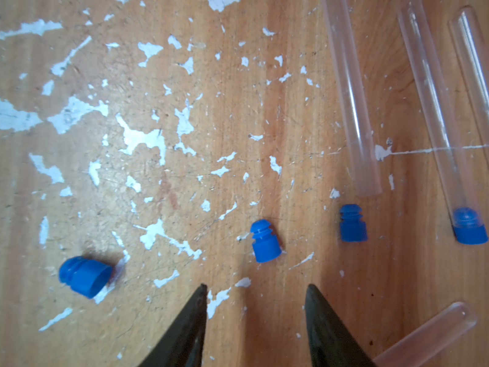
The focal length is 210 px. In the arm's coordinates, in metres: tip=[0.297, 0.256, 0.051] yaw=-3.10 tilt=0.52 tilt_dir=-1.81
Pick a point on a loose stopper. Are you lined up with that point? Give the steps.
Loose stopper: at (265, 241)
Where the gripper would land: (249, 266)
Offset right in the image ≈ 0.008 m
Offset up in the image ≈ 0.018 m
Image right, in the arm's axes = (cos(yaw), sin(yaw)) = (cos(-3.10), sin(-3.10)) = (-0.999, -0.042)
Image up, in the arm's axes = (-sin(yaw), cos(yaw)) = (0.042, -0.999)
Move = offset right × image right + offset up × image up = 0.008 × (-0.999, -0.042) + 0.018 × (0.042, -0.999) = (-0.007, -0.018) m
Target = tip + move = (0.297, 0.256) + (-0.007, -0.018) = (0.290, 0.238) m
Distance to move = √((-0.007)² + (-0.018)²) = 0.019 m
Lined up (within 0.02 m)? 0.019 < 0.02, so yes
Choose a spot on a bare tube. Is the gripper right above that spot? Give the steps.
Bare tube: at (424, 334)
Where the gripper would land: (249, 266)
Offset right in the image ≈ 0.126 m
Offset up in the image ≈ -0.050 m
Image right, in the arm's axes = (cos(yaw), sin(yaw)) = (cos(-3.10), sin(-3.10)) = (-0.999, -0.042)
Image up, in the arm's axes = (-sin(yaw), cos(yaw)) = (0.042, -0.999)
Move = offset right × image right + offset up × image up = 0.126 × (-0.999, -0.042) + (-0.050) × (0.042, -0.999) = (-0.128, 0.045) m
Target = tip + move = (0.297, 0.256) + (-0.128, 0.045) = (0.169, 0.301) m
Distance to move = √((-0.128)² + 0.045²) = 0.136 m
Lined up (within 0.02 m)? 0.136 ≥ 0.02, so no
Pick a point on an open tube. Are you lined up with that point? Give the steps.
Open tube: at (352, 105)
Where the gripper would land: (249, 266)
Offset right in the image ≈ 0.070 m
Offset up in the image ≈ 0.101 m
Image right, in the arm's axes = (cos(yaw), sin(yaw)) = (cos(-3.10), sin(-3.10)) = (-0.999, -0.042)
Image up, in the arm's axes = (-sin(yaw), cos(yaw)) = (0.042, -0.999)
Move = offset right × image right + offset up × image up = 0.070 × (-0.999, -0.042) + 0.101 × (0.042, -0.999) = (-0.066, -0.104) m
Target = tip + move = (0.297, 0.256) + (-0.066, -0.104) = (0.231, 0.152) m
Distance to move = √((-0.066)² + (-0.104)²) = 0.123 m
Lined up (within 0.02 m)? 0.123 ≥ 0.02, so no
